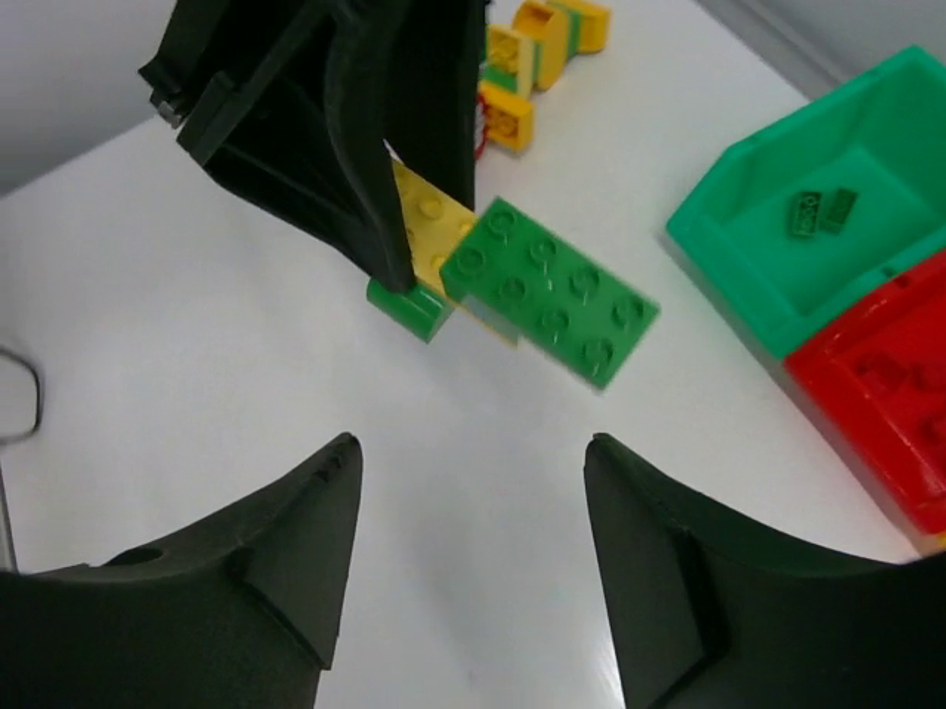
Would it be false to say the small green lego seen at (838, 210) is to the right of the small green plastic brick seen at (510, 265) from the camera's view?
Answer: no
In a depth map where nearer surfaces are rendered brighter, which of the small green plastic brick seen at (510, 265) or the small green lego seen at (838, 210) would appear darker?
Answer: the small green lego
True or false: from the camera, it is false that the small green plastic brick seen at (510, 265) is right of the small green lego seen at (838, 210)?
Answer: true
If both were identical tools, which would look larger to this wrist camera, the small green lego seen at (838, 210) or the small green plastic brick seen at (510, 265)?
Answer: the small green plastic brick
